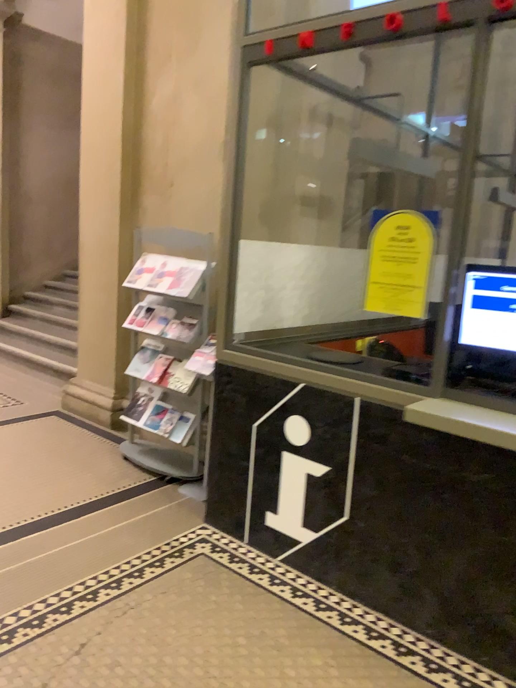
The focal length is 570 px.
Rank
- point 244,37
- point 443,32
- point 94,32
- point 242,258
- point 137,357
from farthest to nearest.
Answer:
point 94,32 → point 137,357 → point 242,258 → point 244,37 → point 443,32

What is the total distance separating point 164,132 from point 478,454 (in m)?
3.14

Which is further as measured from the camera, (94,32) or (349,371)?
(94,32)

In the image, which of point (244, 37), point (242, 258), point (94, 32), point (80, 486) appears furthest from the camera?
point (94, 32)

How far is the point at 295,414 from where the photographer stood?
270cm

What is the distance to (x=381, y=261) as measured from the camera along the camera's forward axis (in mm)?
2365

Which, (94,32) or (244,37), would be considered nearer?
(244,37)

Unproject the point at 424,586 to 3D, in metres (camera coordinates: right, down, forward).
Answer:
(0.69, 1.02, 2.33)

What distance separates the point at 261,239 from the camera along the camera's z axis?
3832 millimetres

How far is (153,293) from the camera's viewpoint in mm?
3701

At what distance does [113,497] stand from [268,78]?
2.71 metres

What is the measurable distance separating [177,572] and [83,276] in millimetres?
2742

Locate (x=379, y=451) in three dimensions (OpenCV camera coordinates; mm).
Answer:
(519, 490, 2430)

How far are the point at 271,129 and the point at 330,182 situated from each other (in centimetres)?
52

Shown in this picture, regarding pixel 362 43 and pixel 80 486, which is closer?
pixel 362 43

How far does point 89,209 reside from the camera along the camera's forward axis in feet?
15.1

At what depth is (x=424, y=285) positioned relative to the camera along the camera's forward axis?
229 centimetres

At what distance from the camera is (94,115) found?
453 cm

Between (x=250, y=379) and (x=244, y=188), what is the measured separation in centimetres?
145

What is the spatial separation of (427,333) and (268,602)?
133 cm

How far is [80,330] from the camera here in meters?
4.76

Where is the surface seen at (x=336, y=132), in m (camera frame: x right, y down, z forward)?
(0.52, -1.34, 3.73)

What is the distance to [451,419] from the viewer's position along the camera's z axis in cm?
203
